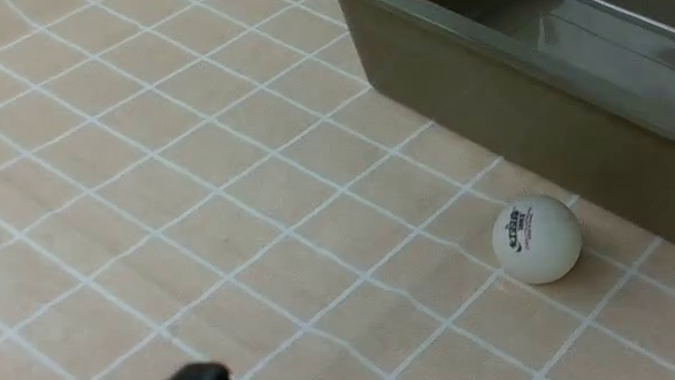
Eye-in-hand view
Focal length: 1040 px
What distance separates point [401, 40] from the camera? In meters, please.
0.53 m
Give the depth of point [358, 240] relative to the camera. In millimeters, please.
501 mm
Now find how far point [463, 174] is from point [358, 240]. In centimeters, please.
7 cm
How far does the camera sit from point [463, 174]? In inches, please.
21 in
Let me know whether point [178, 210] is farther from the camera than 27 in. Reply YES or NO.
NO
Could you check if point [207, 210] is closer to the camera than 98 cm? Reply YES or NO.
YES
